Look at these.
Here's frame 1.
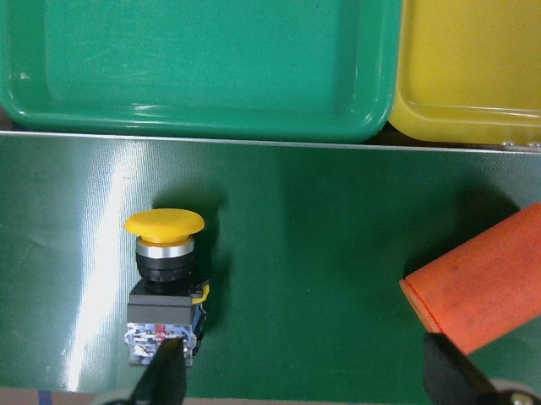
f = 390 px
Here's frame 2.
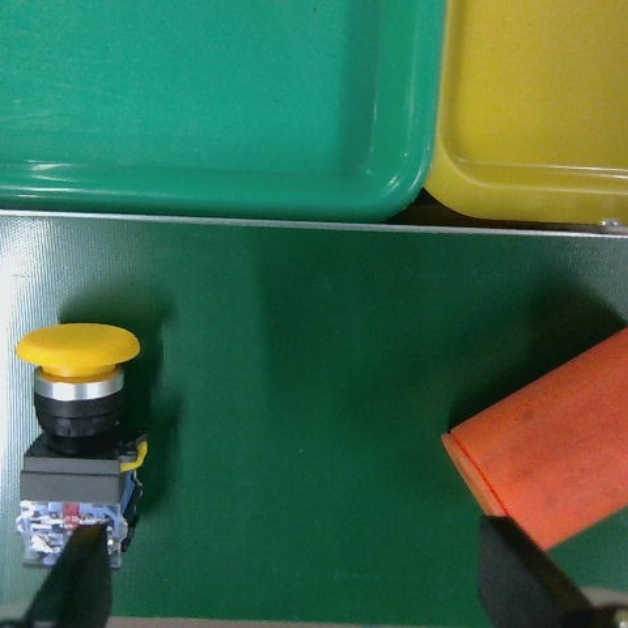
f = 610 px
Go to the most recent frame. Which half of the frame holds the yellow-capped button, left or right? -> left
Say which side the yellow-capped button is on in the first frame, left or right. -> left
